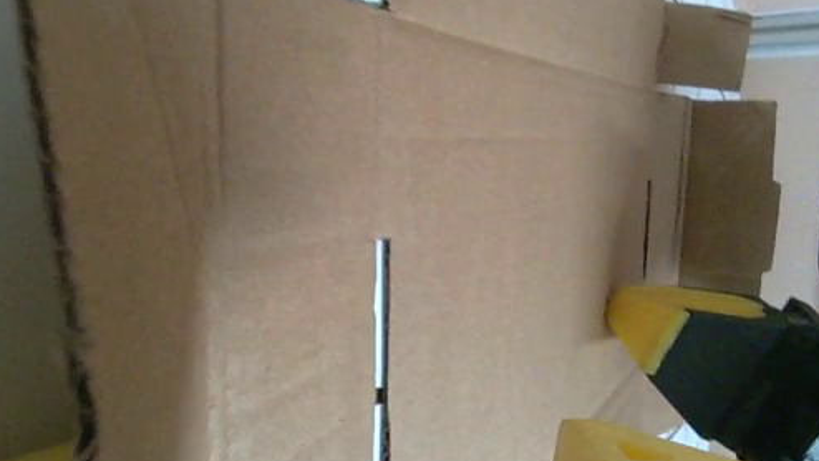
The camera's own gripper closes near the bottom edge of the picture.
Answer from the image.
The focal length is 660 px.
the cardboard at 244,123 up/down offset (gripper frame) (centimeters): up 4
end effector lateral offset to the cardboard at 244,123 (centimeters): left 2
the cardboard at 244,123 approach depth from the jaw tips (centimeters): 4
